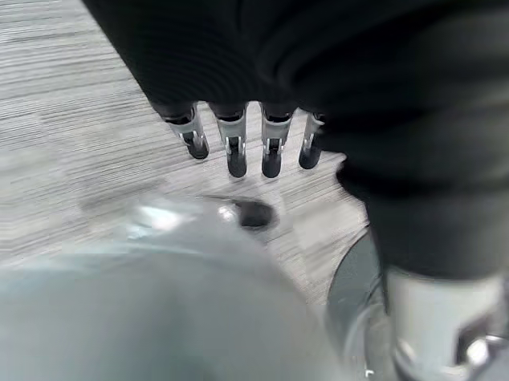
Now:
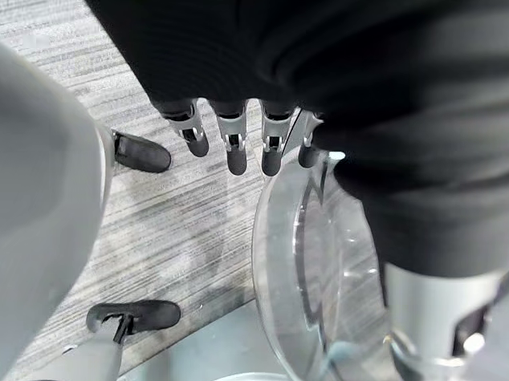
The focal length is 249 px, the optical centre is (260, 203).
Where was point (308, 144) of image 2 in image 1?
on the gripper
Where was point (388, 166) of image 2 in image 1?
on the gripper
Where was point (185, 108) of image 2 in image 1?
on the gripper
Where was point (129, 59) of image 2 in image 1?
on the gripper
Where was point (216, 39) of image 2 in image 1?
on the gripper
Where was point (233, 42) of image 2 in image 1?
on the gripper
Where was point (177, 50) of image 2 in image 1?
on the gripper
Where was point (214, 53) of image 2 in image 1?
on the gripper
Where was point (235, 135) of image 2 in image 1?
on the gripper
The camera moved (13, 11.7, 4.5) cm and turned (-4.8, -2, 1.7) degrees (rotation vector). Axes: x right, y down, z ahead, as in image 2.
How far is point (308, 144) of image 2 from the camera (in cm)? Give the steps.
Match in image 1: it moves with the camera, so can't triangulate
Depth ≈ 14.4 cm
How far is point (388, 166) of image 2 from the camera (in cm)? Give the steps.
Match in image 1: it moves with the camera, so can't triangulate
Depth ≈ 5.5 cm
